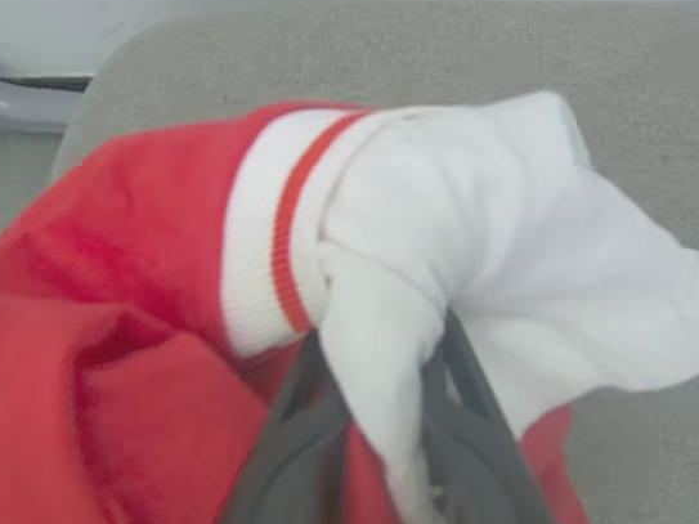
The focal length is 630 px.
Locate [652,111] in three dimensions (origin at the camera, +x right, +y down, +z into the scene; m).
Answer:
(0.147, -0.074, 0.298)

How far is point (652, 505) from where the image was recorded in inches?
9.26

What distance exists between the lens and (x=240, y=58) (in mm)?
353

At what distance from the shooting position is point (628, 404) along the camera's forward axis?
0.249m

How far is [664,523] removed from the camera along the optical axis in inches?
9.15

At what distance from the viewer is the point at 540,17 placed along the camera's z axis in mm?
331

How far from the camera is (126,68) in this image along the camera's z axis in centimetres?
36.9

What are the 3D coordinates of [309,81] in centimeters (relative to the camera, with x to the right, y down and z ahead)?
(-2.1, -9.4, 33.6)

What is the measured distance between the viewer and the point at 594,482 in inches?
9.51

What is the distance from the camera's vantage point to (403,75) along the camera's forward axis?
328mm

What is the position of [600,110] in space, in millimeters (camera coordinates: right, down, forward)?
(122, -75, 302)

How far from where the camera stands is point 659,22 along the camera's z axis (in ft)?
1.051
